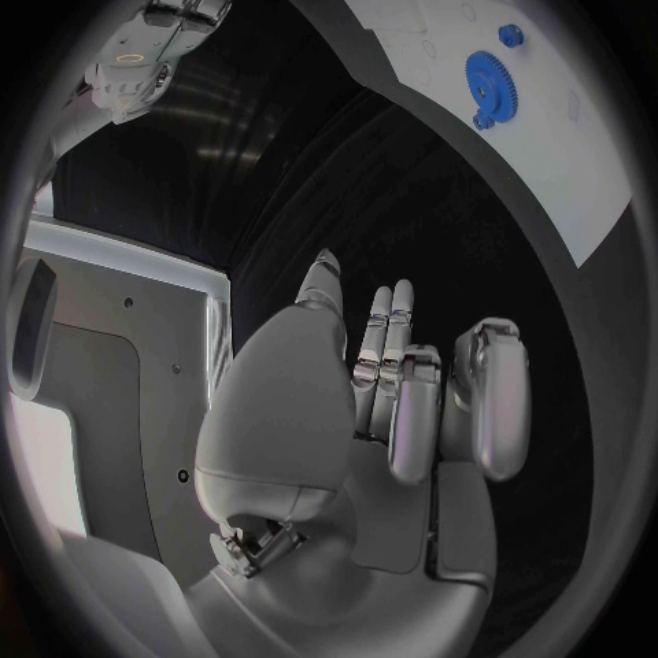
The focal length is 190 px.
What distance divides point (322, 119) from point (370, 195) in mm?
631

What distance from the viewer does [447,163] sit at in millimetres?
433

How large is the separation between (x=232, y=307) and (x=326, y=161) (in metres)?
1.124

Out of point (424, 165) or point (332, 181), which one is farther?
point (332, 181)

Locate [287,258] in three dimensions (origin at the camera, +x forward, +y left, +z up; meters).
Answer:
(0.929, 0.228, 0.295)

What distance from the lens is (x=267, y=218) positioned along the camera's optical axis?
113.4 cm

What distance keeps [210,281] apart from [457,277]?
1.658 metres

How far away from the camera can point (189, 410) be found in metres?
1.038

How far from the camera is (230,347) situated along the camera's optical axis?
1.372m

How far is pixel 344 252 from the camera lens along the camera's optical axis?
680mm

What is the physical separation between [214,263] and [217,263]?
0.083 feet

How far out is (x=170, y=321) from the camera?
3.542ft

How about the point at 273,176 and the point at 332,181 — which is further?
the point at 273,176

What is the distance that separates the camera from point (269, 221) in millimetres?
1117

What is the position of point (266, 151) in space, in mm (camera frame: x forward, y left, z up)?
(898, 390, 860)

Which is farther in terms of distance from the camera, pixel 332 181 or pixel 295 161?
pixel 295 161

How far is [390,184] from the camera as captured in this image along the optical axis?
0.569 metres
